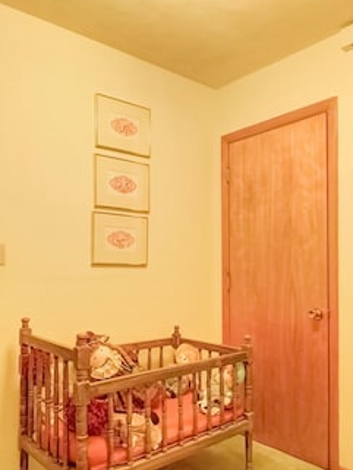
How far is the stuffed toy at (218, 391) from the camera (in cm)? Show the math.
Edges: (237, 363), (214, 414)
True size ≈ 29.0 cm
Apparent size = √((237 − 214)² + (414 − 363)²) = 56 px
Focal length ≈ 420 px
Depth = focal length × true size ÷ apparent size = 420 × 29.0 ÷ 56 = 217.5 cm
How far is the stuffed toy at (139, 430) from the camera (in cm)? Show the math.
Edges: (111, 432), (162, 432)
True size ≈ 22.1 cm
Apparent size = 162 − 111 = 51 px
Depth = focal length × true size ÷ apparent size = 420 × 22.1 ÷ 51 = 182.0 cm
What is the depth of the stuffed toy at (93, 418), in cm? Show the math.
Edges: (65, 416), (108, 416)
True size ≈ 18.3 cm
Apparent size = 108 − 65 = 43 px
Depth = focal length × true size ÷ apparent size = 420 × 18.3 ÷ 43 = 178.7 cm
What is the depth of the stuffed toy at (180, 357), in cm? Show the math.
Edges: (186, 343), (179, 394)
True size ≈ 30.2 cm
Apparent size = √((186 − 179)² + (394 − 343)²) = 51 px
Depth = focal length × true size ÷ apparent size = 420 × 30.2 ÷ 51 = 248.7 cm
